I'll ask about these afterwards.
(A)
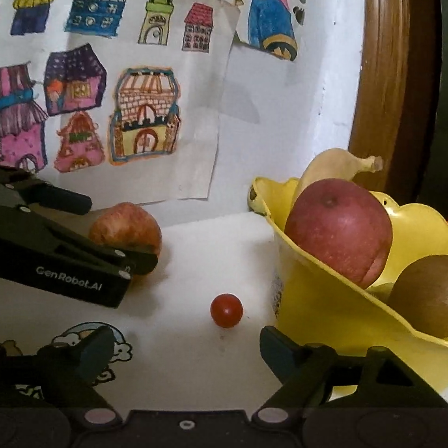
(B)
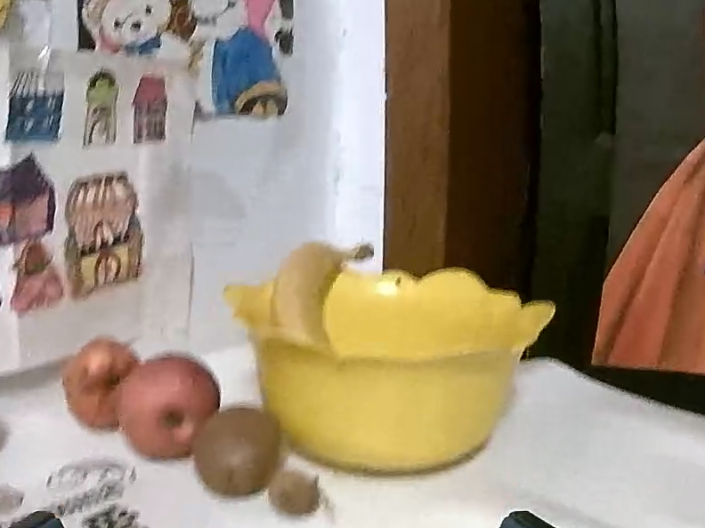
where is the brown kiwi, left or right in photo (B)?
Left
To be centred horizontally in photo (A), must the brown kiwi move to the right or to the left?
Left
